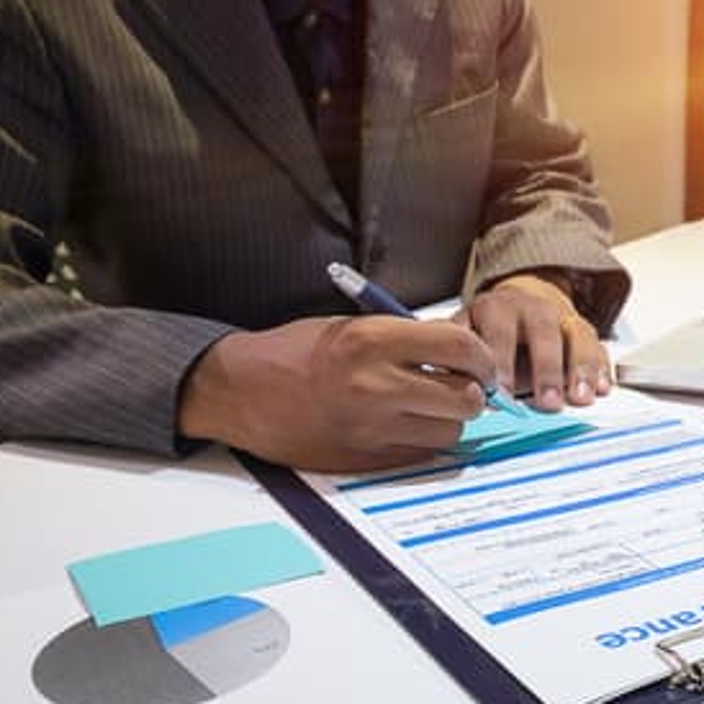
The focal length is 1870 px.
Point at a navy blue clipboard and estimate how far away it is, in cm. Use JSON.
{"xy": [497, 677], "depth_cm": 74.1}
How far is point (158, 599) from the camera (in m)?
0.798
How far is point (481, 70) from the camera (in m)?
1.468
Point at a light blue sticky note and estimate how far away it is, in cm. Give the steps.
Position in the image: (188, 571)
Edges: (80, 592), (309, 548)
Span in the image = √((309 - 80)² + (592 - 548)²) = 233 px
Physical span ≈ 10.3 cm
Depth = focal length · physical span / span in the image = 1870 · 10.3 / 233 = 82.7 cm
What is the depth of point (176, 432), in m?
0.959
